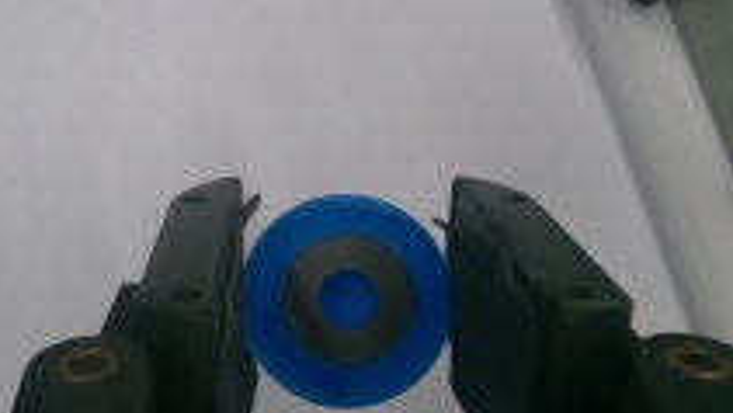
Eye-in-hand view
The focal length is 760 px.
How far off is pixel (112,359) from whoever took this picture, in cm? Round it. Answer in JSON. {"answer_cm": 6}
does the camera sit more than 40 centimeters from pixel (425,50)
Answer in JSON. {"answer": false}
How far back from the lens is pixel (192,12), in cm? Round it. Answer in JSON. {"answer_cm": 17}
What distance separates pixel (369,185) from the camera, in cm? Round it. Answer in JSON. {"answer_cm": 16}
